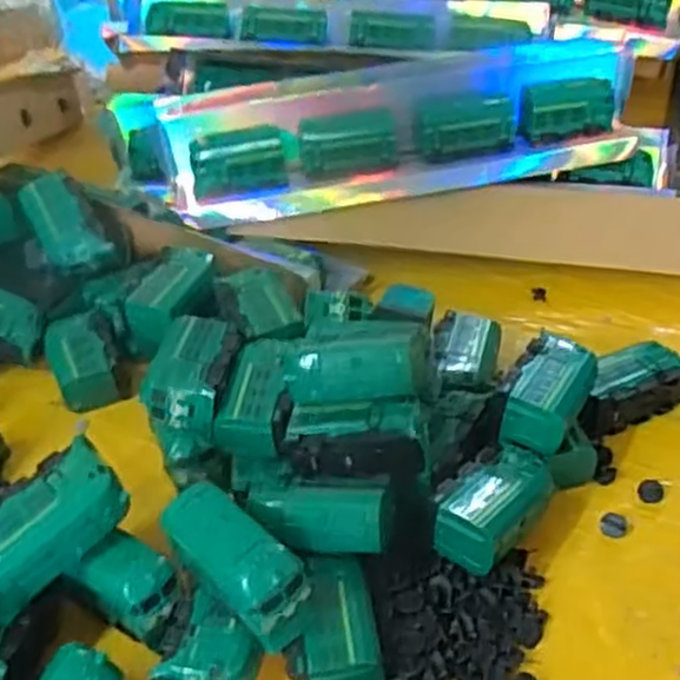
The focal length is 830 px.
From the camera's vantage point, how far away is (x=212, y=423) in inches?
22.89

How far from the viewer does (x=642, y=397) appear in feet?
2.046

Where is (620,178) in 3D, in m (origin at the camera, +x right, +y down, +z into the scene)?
(0.292, -0.168, 0.855)

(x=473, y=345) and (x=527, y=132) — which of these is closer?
(x=473, y=345)

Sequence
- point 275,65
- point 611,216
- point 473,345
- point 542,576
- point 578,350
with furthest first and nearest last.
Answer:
point 275,65 → point 611,216 → point 473,345 → point 578,350 → point 542,576

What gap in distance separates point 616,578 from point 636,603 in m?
0.022

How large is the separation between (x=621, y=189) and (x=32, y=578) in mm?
651

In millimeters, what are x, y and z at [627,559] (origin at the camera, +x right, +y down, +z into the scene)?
(193, 147, 539)

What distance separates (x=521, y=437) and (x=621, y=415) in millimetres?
119

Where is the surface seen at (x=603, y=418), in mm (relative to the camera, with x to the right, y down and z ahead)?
(202, 61, 620)

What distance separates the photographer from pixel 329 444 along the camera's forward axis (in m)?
0.544

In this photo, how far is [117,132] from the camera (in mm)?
1015

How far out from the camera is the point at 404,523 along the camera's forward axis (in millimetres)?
550

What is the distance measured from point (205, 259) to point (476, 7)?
0.488 m

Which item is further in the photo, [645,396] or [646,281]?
[646,281]

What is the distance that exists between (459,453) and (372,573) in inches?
3.91

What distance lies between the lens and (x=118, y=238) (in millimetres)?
811

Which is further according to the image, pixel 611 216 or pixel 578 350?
pixel 611 216

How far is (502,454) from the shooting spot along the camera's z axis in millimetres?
556

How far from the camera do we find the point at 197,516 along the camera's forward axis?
487 mm

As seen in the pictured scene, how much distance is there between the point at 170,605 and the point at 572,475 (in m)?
0.288

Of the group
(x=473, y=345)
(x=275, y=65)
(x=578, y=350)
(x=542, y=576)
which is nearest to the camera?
(x=542, y=576)

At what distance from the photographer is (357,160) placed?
0.842 m
